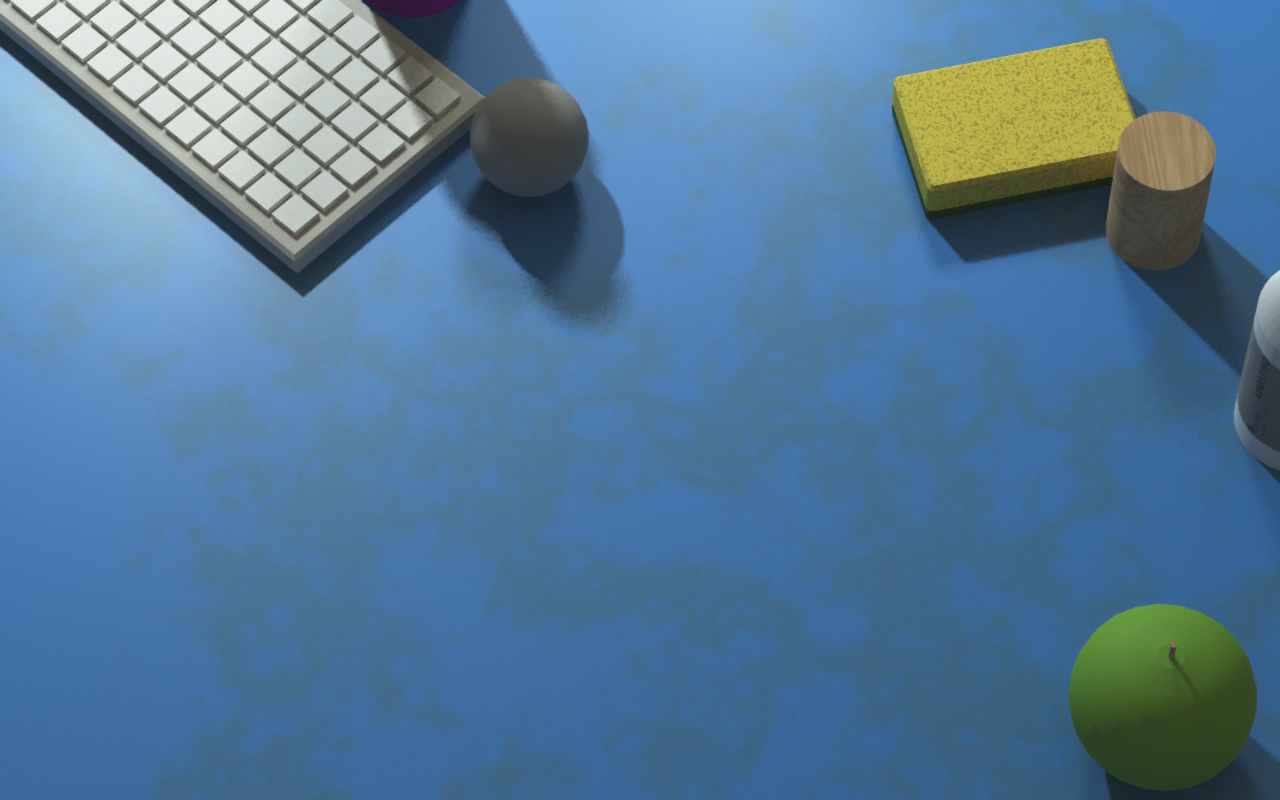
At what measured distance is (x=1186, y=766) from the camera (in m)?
1.512

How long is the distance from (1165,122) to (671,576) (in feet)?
1.030

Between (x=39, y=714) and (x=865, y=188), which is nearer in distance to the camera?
(x=39, y=714)

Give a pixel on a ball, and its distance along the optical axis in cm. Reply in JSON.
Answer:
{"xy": [529, 137], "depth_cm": 168.8}

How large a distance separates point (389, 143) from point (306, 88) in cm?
5.4

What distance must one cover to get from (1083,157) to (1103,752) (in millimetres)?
323

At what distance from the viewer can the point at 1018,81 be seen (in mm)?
1730

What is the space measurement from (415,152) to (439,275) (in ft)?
0.213

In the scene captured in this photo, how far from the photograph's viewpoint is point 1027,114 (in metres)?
1.719

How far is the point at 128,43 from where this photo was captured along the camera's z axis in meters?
1.767

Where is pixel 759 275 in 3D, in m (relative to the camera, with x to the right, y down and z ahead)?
(0.057, -0.059, 1.705)

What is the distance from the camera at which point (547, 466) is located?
5.419ft

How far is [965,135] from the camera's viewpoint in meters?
1.714

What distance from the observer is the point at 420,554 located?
162.8 cm

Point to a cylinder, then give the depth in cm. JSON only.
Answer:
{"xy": [1160, 190], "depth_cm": 164.7}

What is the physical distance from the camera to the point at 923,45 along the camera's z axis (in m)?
1.776

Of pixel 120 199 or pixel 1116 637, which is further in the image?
pixel 120 199

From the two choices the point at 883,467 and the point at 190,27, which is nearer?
the point at 883,467

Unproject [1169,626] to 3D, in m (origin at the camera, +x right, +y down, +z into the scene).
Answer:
(0.224, 0.096, 1.519)
